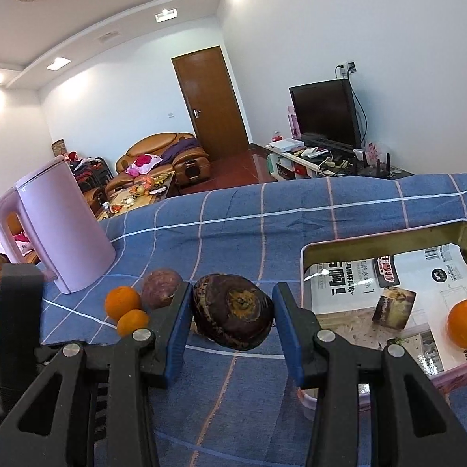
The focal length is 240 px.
The width across the dark round fruit seen at 232,311 works out to four centimetres.
From the pink kettle seen at 74,249 to the dark round fruit seen at 232,311 it is thirty-five centimetres.
